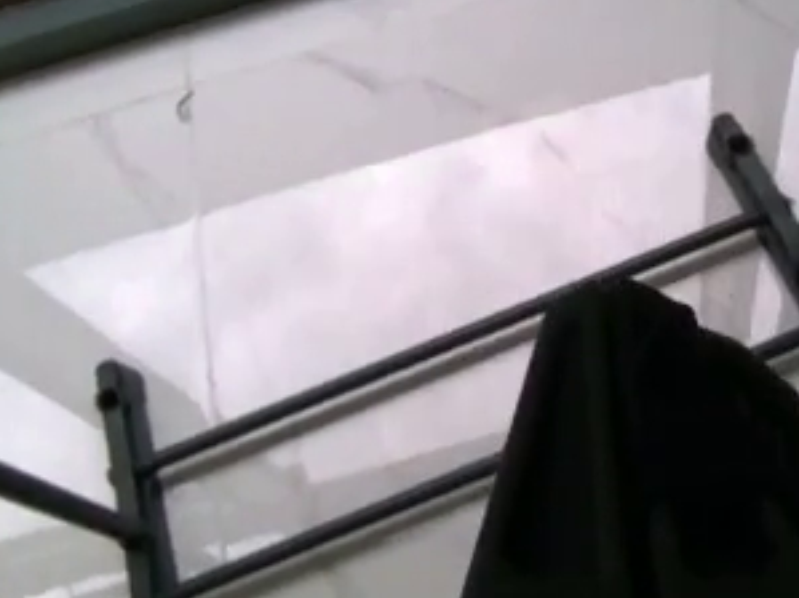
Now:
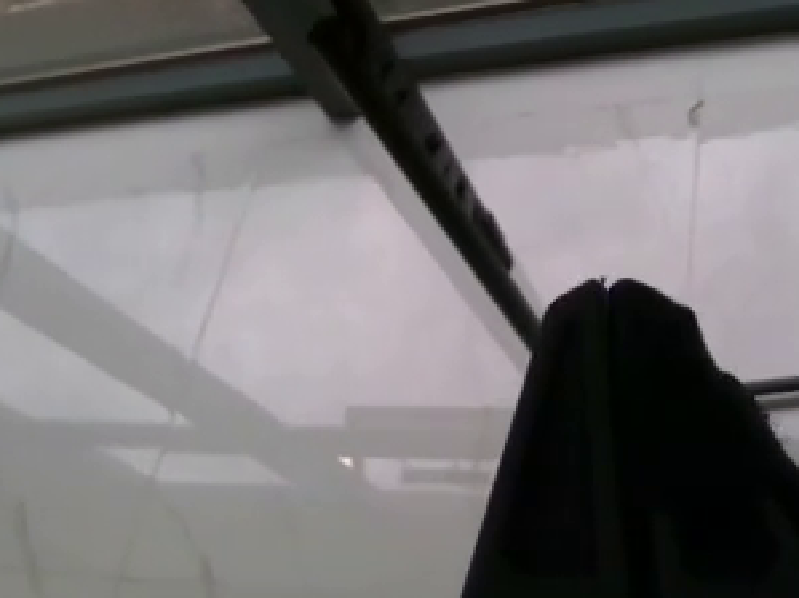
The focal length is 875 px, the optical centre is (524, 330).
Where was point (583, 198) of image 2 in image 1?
[69, 232]
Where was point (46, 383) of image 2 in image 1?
out of view
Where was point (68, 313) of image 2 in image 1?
out of view
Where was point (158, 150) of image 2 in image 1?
out of view
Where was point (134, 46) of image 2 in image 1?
out of view
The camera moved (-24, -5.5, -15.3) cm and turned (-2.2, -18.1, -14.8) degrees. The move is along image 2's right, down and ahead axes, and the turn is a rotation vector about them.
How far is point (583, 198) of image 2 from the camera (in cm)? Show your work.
In image 1: (69, 232)
Lens distortion: small
Without the rotation = (69, 232) rotated by (2.2, 18.1, 14.8) degrees = (414, 140)
Disparity in x = 414 - 583 = -169 px
Pixels from centre = 414 - 524 = -110 px
Depth = (focal length * move right - pixels from centre * move ahead) / disparity = (875 * (-24) - (-110) * (-15.3)) / (-169) = (-21000 - 1683) / (-169) = -22683 / (-169) = 134.2 cm
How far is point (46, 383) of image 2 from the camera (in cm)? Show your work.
In image 1: out of view, so can't triangulate
Depth ~ 149.6 cm
